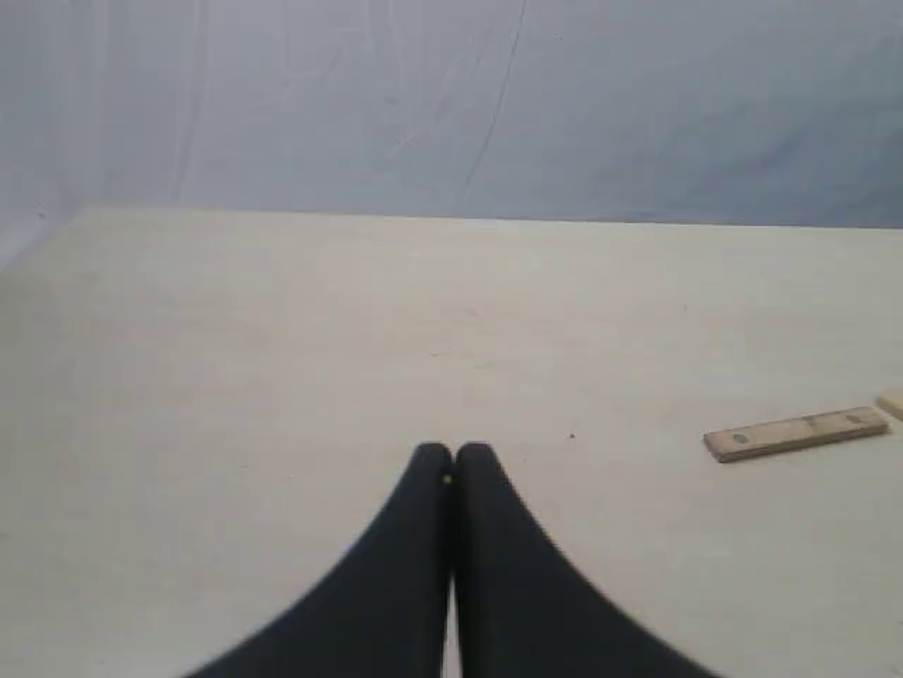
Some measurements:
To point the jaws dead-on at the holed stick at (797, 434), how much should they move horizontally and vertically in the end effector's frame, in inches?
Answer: 7.9 inches to the right; 5.5 inches down
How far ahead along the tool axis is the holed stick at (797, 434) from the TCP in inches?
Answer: 10.0 inches
